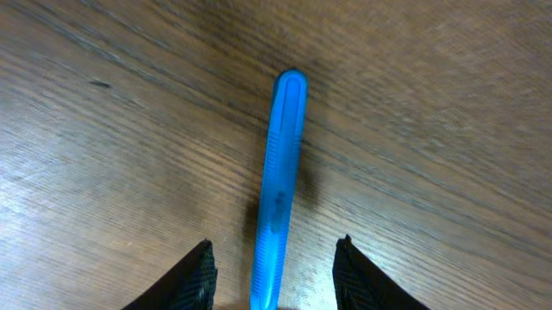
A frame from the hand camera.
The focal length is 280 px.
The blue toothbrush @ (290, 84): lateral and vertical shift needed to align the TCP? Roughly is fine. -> 1 cm to the right / 5 cm up
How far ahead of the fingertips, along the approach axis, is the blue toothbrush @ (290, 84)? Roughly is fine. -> 2 cm
